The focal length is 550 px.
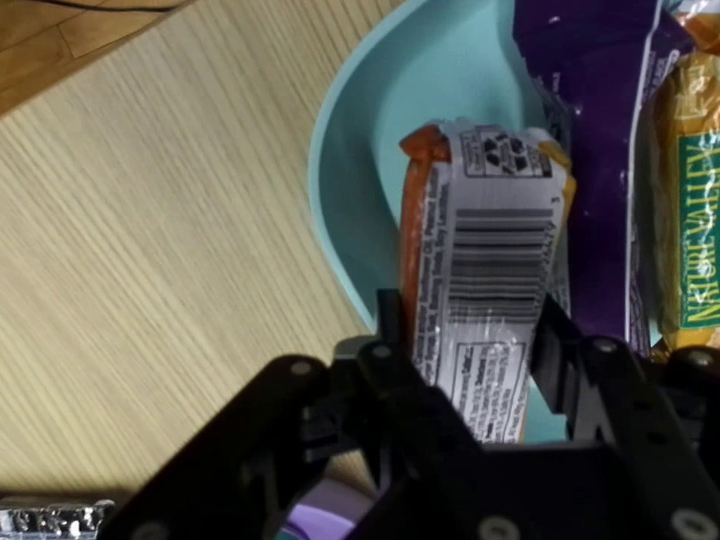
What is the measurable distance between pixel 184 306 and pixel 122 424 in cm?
8.9

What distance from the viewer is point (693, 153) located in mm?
153

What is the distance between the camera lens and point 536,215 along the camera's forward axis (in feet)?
0.435

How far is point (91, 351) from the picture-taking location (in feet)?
0.872

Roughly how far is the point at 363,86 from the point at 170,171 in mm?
89

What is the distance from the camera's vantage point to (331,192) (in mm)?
183

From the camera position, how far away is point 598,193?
155 mm

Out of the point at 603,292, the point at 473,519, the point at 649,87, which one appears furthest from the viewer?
the point at 603,292

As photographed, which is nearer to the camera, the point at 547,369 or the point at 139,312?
the point at 547,369

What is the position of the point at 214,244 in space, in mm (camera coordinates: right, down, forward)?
(-61, -11, 228)

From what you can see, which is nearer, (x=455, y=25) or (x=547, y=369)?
(x=547, y=369)

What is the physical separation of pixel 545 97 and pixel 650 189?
0.169 ft

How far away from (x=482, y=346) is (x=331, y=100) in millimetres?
84

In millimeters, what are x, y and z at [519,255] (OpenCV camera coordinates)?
(40, -4, 137)

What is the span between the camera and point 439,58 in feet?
0.591

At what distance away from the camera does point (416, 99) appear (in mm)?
187

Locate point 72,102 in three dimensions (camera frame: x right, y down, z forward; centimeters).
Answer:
(-10.9, -6.4, 20.7)

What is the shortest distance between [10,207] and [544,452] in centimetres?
23.6

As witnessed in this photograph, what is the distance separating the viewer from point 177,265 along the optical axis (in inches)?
9.27

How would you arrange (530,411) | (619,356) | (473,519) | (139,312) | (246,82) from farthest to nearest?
(139,312) > (530,411) > (246,82) > (619,356) > (473,519)

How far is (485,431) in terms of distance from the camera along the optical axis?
0.163 metres

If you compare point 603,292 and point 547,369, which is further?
point 603,292

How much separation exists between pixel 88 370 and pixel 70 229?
77 millimetres
